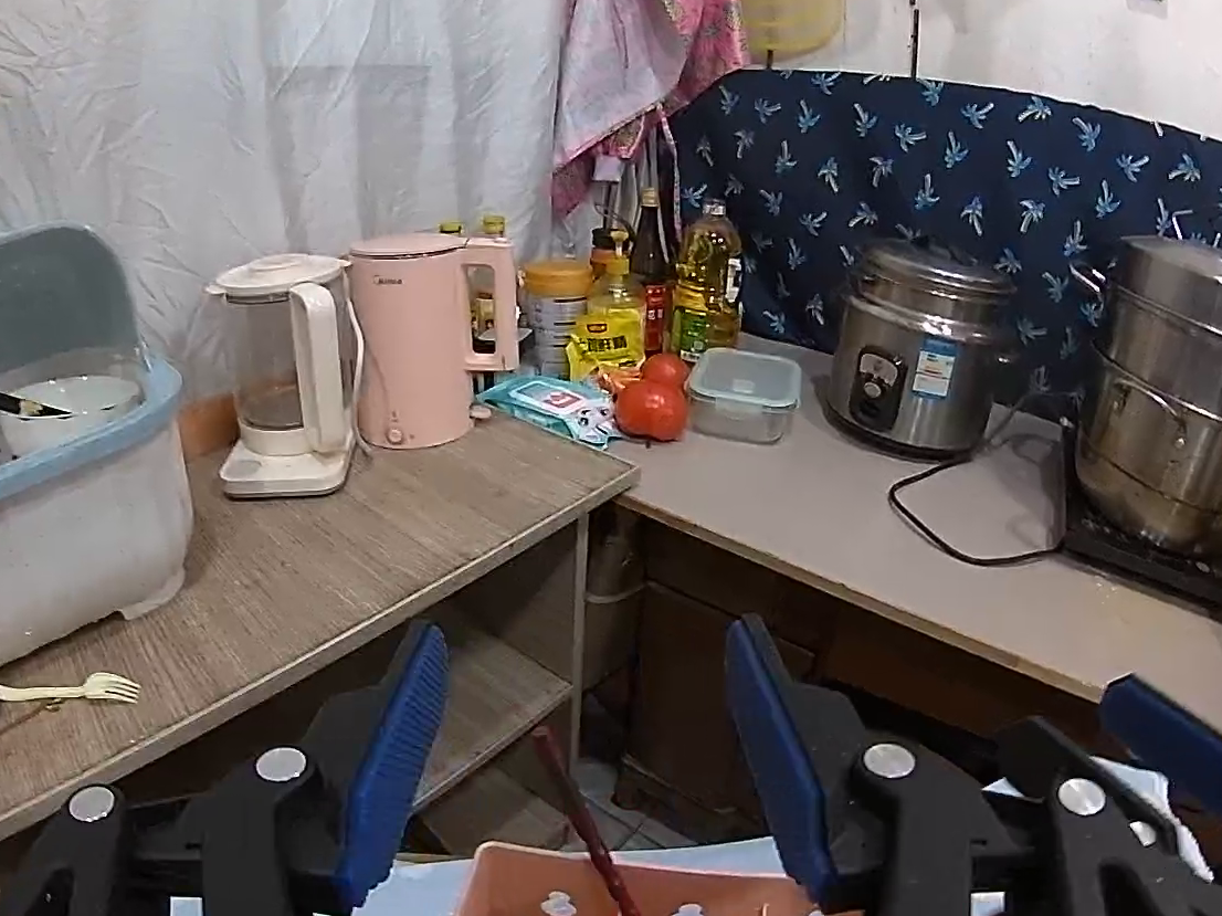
Filling the blank in 'the fork at pixel (91, 690) is to the ___ of the rice cooker at pixel (920, 367)', which word makes it false, left or right?
right

If the fork at pixel (91, 690) and the pink kettle at pixel (418, 345) swapped places, would the fork at pixel (91, 690) end up farther left in the picture?
no

Would pulling the pink kettle at pixel (418, 345) to the right bring it closer to the centre of the photo?
yes

If the lens is focused on the fork at pixel (91, 690), should I tell the photographer to turn the focus nearer or farther to sharpen the rice cooker at pixel (920, 367)?
farther

